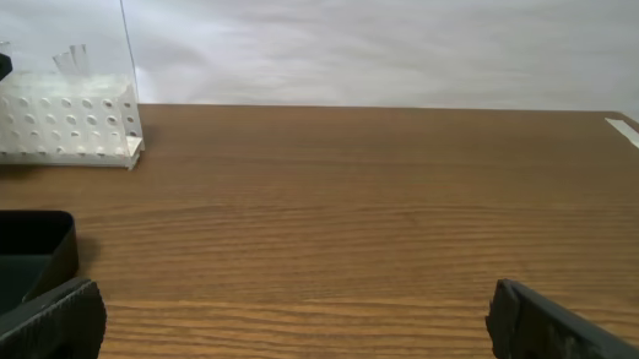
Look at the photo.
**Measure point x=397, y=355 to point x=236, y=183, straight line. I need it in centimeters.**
25.0 cm

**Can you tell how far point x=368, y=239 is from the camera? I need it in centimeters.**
38.4 cm

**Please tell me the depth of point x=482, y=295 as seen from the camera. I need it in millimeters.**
335 mm

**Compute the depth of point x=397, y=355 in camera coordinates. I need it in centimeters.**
28.2 cm

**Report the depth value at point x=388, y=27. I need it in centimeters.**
58.2 cm

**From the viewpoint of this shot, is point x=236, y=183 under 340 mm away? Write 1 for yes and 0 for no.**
0

